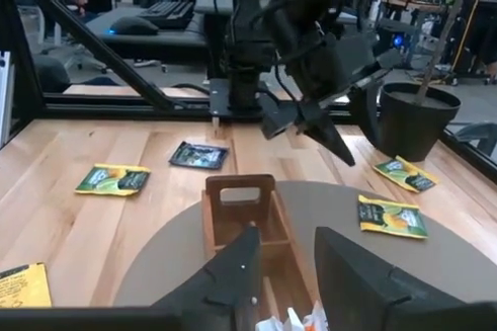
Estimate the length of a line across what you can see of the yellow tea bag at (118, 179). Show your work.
True size ≈ 7.7 cm
Opposite edges: (84, 178), (144, 181)
Size in pixels = √((144 - 84)² + (181 - 178)²) = 60 px
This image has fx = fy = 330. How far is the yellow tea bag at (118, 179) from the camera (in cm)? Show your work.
Depth = focal length · true size / size in pixels = 330 · 7.7 / 60 = 42.4 cm
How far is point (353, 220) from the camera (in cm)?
39.4
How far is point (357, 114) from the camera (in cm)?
39.9
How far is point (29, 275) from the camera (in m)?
0.29
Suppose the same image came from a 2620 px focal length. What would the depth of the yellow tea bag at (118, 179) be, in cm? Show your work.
Depth = focal length · true size / size in pixels = 2620 · 7.7 / 60 = 336.2 cm
